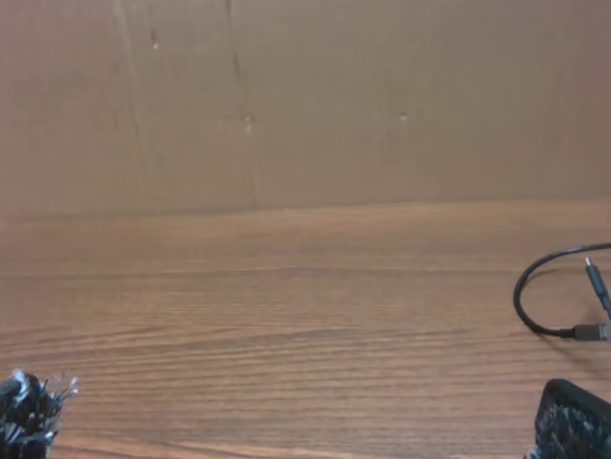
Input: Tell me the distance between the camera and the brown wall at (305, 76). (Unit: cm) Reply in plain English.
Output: 58.0 cm, roughly.
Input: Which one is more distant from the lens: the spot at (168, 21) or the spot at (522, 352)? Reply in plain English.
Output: The spot at (168, 21), it's more distant.
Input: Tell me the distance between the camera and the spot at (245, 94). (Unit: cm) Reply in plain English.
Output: Estimated at 59.9 cm.
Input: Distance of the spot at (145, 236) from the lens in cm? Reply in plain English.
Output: Maybe 62.3 cm.
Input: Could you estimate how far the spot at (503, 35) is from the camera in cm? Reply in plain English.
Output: It's 52.9 cm away.
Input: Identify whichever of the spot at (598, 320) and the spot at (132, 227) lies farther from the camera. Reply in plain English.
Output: The spot at (132, 227) is more distant.
